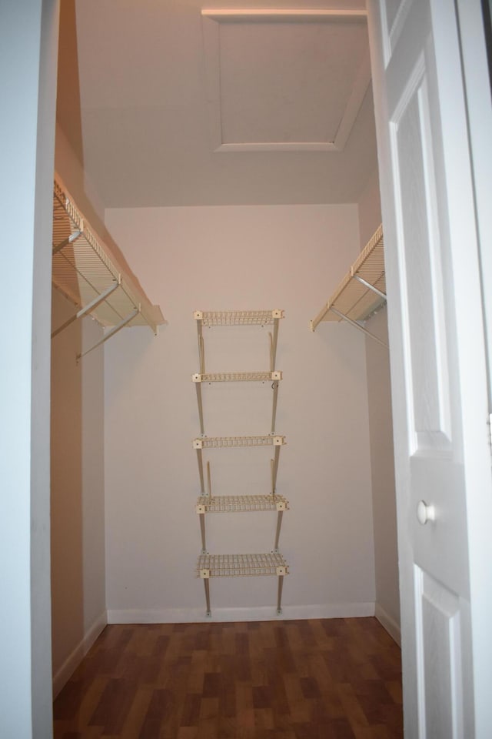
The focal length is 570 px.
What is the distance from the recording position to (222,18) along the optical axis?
2021mm

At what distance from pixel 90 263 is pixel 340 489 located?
2.08 metres

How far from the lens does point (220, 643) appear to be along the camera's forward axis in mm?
3004

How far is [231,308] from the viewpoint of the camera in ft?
11.7

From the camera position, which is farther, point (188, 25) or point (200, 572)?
point (200, 572)

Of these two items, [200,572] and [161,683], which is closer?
[161,683]

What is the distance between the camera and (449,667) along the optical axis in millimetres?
826

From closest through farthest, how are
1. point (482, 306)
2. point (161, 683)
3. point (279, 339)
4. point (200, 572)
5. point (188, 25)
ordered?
1. point (482, 306)
2. point (188, 25)
3. point (161, 683)
4. point (200, 572)
5. point (279, 339)

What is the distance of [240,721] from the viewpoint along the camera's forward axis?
218cm

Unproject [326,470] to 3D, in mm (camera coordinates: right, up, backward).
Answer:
(492, -619, -3496)

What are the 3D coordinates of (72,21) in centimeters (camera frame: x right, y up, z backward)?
(-60, 121, -199)

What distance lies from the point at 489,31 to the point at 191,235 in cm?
288

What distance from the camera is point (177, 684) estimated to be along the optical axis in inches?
98.4

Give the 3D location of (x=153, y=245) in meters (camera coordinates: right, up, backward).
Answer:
(-0.59, 0.78, -3.61)

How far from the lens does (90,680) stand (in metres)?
2.55

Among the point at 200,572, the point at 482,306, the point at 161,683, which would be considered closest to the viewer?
the point at 482,306

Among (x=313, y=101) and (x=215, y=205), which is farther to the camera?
(x=215, y=205)

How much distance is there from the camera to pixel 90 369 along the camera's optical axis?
320 cm

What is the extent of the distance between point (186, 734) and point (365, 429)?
1.98 meters

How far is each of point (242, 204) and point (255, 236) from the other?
225mm

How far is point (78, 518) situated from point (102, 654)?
2.27 feet

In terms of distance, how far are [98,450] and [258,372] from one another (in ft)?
3.44

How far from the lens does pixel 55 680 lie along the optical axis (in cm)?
241
